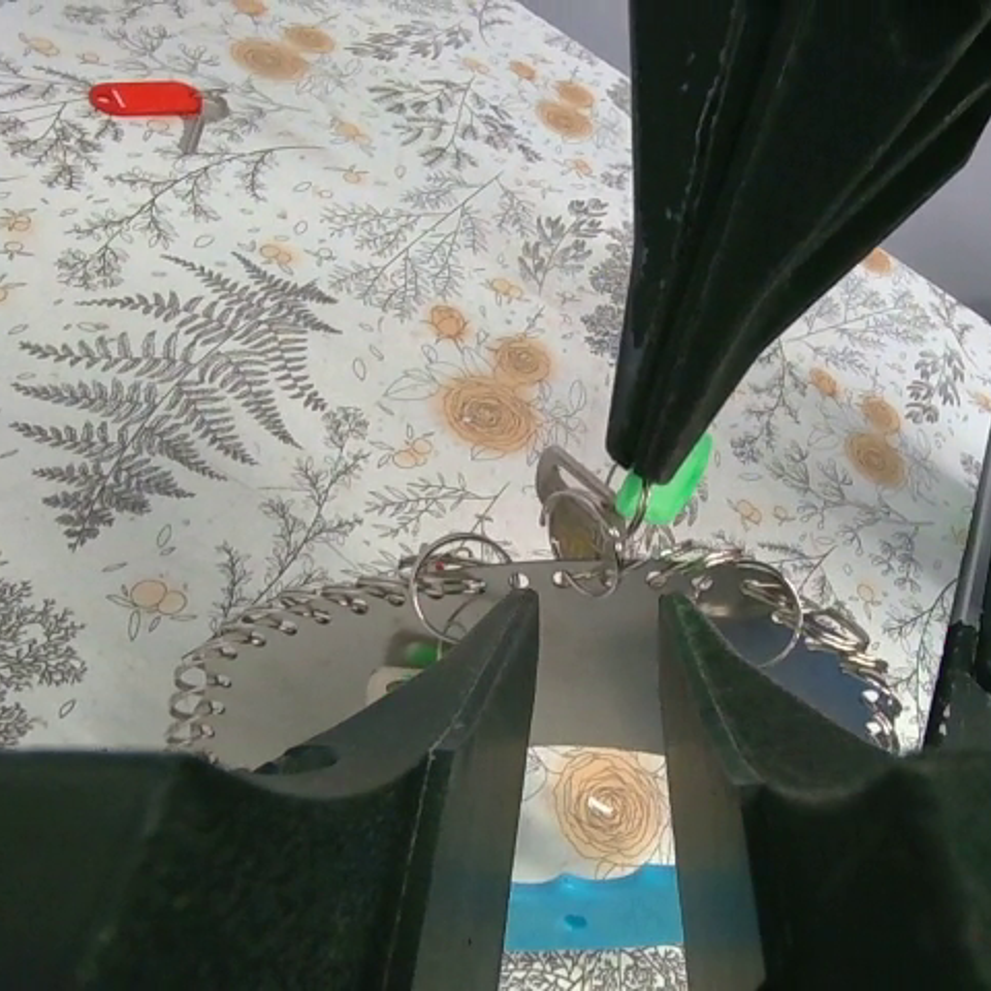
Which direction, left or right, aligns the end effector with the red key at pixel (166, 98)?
left
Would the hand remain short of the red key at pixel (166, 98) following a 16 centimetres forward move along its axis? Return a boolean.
true
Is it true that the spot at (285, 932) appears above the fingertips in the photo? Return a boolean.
false
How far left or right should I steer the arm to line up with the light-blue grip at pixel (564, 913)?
left by 11 millimetres
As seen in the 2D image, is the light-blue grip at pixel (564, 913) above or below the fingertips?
below
